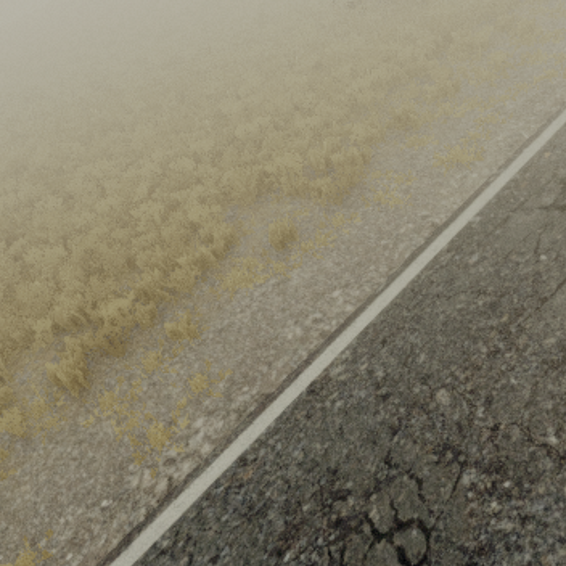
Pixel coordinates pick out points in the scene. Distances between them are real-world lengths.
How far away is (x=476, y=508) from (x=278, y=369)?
2.34m

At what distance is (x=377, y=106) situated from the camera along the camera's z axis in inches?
378

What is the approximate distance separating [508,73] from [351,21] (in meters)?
5.93

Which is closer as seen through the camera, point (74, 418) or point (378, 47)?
point (74, 418)

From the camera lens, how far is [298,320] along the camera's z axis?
634 cm

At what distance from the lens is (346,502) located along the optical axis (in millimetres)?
4469

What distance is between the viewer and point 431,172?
25.7 feet

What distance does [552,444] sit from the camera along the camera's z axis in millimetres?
4354

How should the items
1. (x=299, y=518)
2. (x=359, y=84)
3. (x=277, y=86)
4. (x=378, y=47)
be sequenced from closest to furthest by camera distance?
(x=299, y=518), (x=359, y=84), (x=378, y=47), (x=277, y=86)

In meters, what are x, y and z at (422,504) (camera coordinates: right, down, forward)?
(1.03, 1.64, 4.30)

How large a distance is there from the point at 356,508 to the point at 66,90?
16990mm

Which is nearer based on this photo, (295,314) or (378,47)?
(295,314)

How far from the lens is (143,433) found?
575 centimetres

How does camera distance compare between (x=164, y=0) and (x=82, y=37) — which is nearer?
(x=82, y=37)

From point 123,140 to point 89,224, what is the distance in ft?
11.5

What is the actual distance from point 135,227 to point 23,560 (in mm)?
5421

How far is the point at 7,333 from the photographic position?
7.64 meters

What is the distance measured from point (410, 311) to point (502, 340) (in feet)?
3.11

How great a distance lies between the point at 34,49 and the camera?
2526 cm

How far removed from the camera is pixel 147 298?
7287 mm

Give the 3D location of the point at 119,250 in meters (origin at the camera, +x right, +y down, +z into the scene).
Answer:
(-2.83, -0.60, 8.68)

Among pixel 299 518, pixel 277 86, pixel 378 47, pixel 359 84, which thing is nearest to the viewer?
pixel 299 518

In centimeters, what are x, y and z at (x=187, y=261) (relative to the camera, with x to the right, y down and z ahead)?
(-141, -35, 744)
